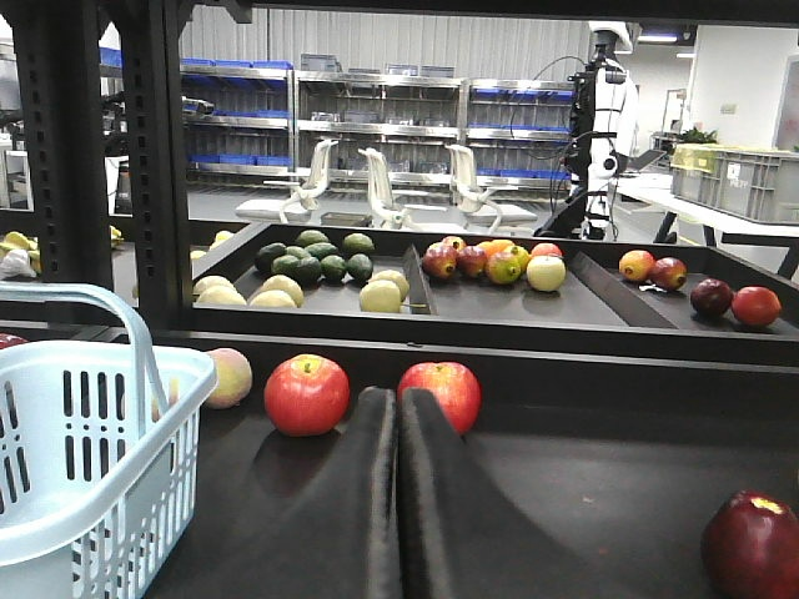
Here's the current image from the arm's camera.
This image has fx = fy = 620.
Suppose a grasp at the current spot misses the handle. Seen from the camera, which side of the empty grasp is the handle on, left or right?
left
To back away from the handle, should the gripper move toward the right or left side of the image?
right
